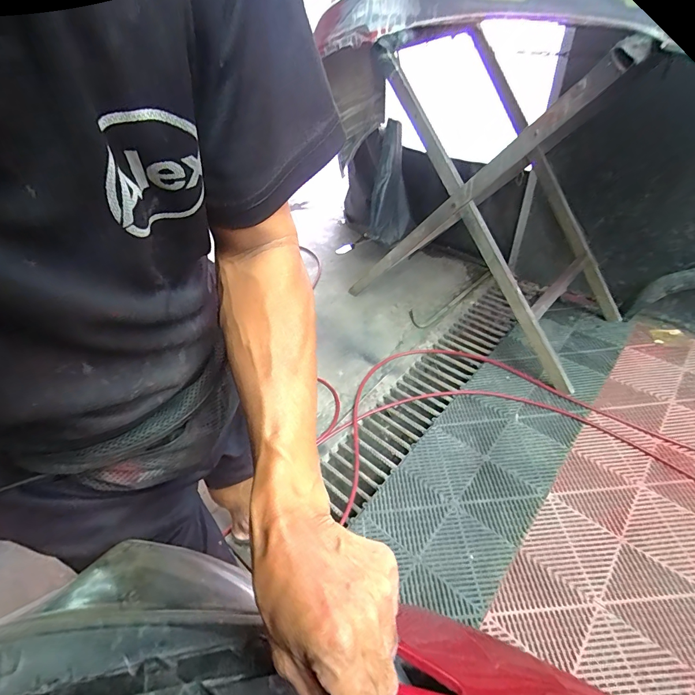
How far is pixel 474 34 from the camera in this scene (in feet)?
4.710

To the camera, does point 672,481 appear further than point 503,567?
Yes

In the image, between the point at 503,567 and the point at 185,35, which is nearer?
the point at 185,35

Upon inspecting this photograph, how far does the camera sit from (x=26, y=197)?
0.583 ft

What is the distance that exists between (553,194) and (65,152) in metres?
1.763

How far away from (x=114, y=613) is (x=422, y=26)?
1.635 meters

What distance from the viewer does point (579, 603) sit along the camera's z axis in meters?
0.955

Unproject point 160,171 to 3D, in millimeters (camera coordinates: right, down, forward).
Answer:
(-106, -100, 215)

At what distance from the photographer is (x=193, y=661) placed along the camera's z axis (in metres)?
0.307

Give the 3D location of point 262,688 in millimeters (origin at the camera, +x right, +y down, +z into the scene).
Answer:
(-63, 254, 283)

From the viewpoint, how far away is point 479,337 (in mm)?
1688

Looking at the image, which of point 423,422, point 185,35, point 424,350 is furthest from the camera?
point 424,350

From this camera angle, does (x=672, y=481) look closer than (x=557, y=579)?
No

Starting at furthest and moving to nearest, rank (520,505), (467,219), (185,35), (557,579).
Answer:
(467,219), (520,505), (557,579), (185,35)

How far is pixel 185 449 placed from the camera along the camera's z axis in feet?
1.266

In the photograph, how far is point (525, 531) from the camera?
1092 mm

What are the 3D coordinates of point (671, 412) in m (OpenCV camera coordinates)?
(1.141, 0.229, 1.343)

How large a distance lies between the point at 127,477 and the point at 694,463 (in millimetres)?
1584

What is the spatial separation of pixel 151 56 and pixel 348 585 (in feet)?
0.987

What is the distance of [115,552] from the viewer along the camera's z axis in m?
0.404

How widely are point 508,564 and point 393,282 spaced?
1.283m

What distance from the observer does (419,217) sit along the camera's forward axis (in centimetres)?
198.5

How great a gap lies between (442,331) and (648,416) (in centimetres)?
79.9
